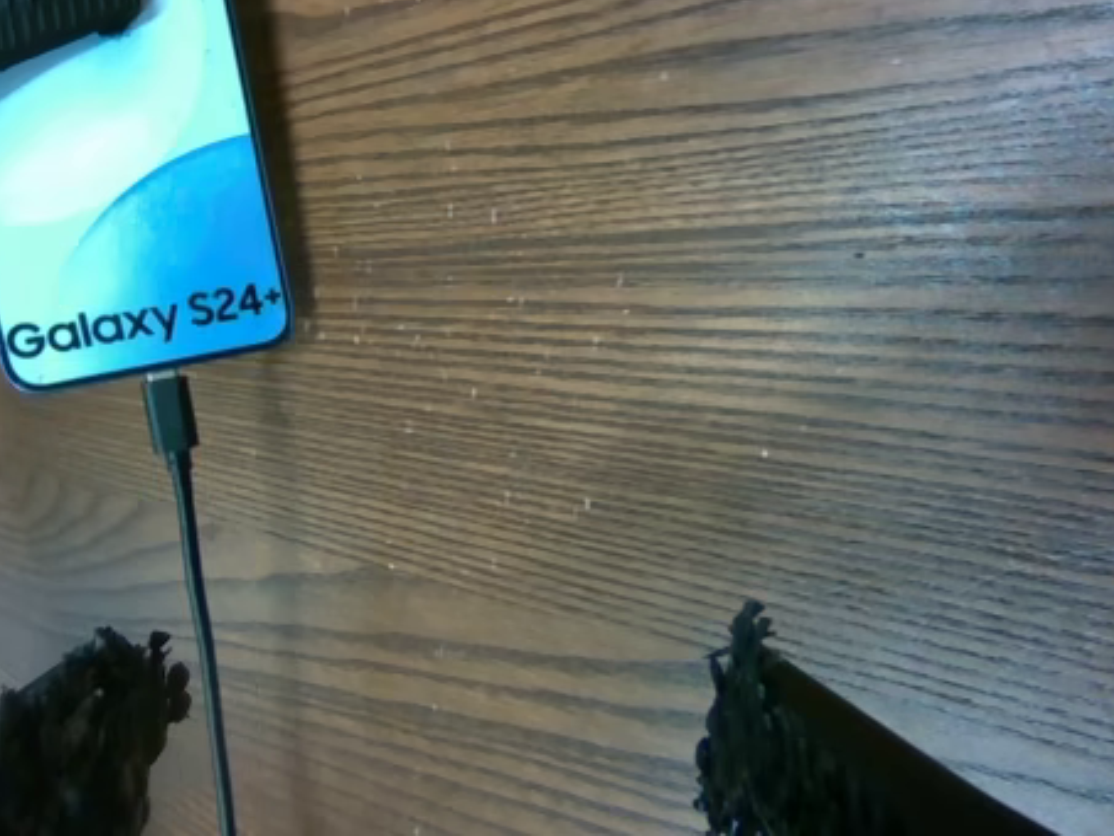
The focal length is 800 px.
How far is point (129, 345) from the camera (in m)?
0.212
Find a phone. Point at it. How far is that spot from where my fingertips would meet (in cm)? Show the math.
Where the fingertips would meet: at (443, 682), depth ≈ 9.5 cm
Phone: at (99, 138), depth ≈ 20.3 cm
Forward = object depth - fingertip depth = 20.3 - 9.5 = 10.8 cm
Right of the fingertips ≈ -8.8 cm
Down from the fingertips ≈ -9.9 cm
Straight-line distance = √(forward² + right² + down²) = √(10.8² + (-8.8)² + (-9.9)²) = 17.1 cm
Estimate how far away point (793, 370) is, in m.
0.152
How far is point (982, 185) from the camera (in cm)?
12.9
